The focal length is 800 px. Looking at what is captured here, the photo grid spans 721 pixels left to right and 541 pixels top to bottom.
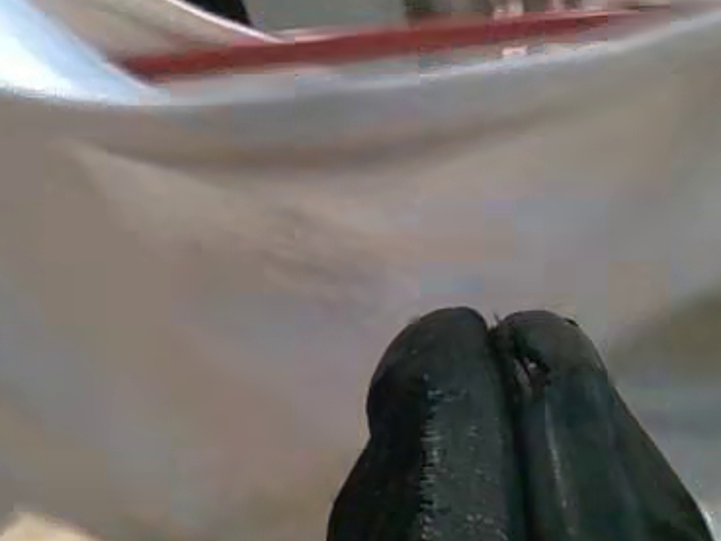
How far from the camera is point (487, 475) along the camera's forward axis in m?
0.064

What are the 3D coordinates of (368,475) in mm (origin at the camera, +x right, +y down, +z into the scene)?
(1, 17, 65)

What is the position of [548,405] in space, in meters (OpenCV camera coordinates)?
(0.016, 0.012, 0.068)

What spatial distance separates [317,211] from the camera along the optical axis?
0.140 meters

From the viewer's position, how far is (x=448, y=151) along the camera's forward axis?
0.133 metres

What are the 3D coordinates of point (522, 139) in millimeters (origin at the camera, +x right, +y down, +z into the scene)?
(28, -22, 134)

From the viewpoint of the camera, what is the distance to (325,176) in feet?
0.444

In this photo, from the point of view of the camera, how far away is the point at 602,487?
6.0 centimetres

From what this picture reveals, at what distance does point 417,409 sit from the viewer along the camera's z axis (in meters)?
0.067

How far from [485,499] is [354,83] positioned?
0.252 ft

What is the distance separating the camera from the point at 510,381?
7.3cm

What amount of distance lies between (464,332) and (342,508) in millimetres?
22

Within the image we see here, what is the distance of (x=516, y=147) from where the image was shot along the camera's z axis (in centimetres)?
13.5

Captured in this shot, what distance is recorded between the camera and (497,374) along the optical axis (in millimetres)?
74
